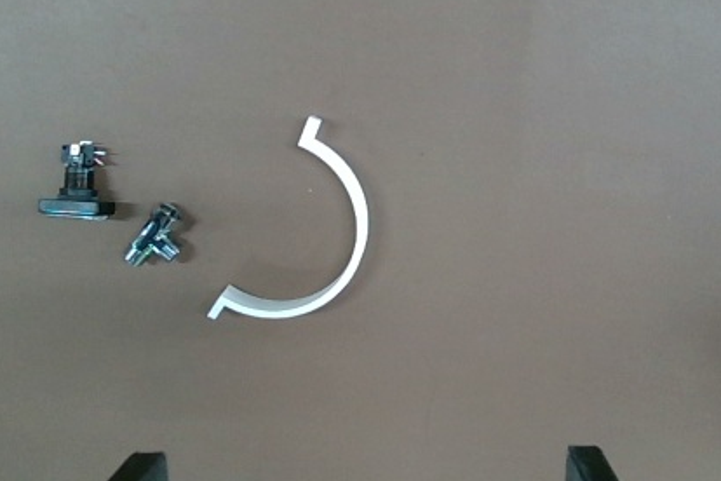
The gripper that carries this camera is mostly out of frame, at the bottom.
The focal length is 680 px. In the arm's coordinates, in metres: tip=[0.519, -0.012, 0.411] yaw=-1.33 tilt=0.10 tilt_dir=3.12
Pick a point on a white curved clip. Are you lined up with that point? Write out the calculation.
White curved clip: at (262, 307)
Going straight down, the gripper lands at: (414, 189)
Gap right in the image ≈ -0.136 m
Gap up in the image ≈ -0.100 m
Image right, in the arm's axes = (cos(yaw), sin(yaw)) = (cos(-1.33), sin(-1.33)) = (0.238, -0.971)
Image up, in the arm's axes = (-sin(yaw), cos(yaw)) = (0.971, 0.238)
Move = gap right × image right + gap up × image up = -0.136 × (0.238, -0.971) + (-0.100) × (0.971, 0.238) = (-0.129, 0.108) m
Target = tip + move = (0.519, -0.012) + (-0.129, 0.108) = (0.390, 0.096) m
Distance to move = √((-0.129)² + 0.108²) = 0.168 m
Lined up (within 0.02 m)? 0.168 ≥ 0.02, so no
